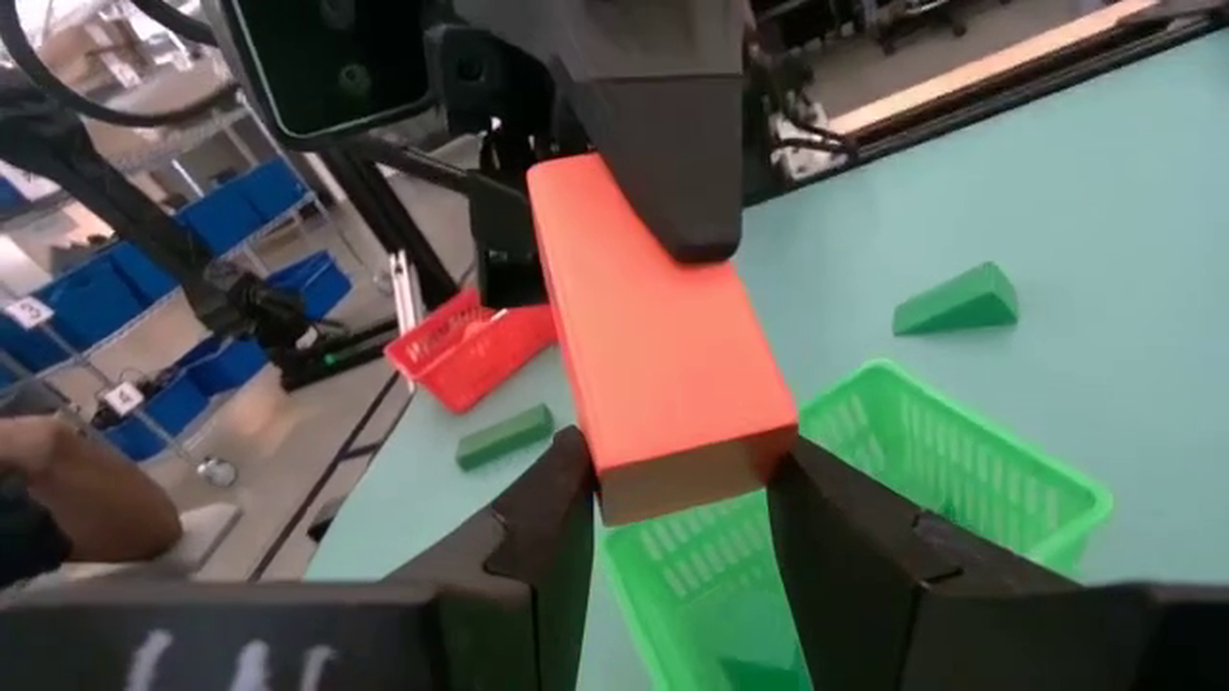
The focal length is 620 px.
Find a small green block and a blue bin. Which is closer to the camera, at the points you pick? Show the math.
Small green block: at (527, 428), depth ≈ 43.9 cm
Blue bin: at (310, 271), depth ≈ 332.4 cm
Depths: 43.9 < 332.4
Answer: small green block
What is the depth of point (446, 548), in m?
0.064
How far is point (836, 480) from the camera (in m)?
0.082
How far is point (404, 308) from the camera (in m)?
0.629
